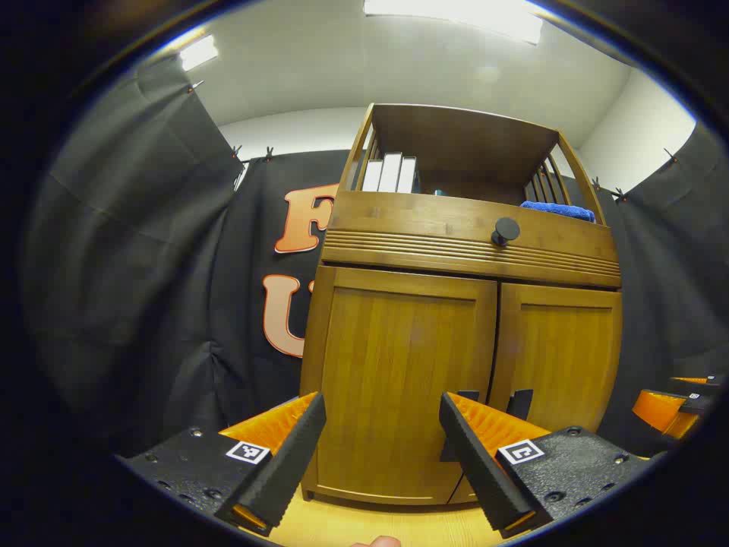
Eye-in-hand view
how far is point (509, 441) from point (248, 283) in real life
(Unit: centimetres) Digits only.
97.7
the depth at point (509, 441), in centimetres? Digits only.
6.8
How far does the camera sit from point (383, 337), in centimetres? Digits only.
33.4
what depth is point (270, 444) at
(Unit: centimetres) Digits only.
7.7
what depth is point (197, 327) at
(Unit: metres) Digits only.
0.750
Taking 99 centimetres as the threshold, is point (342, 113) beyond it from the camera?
Yes.
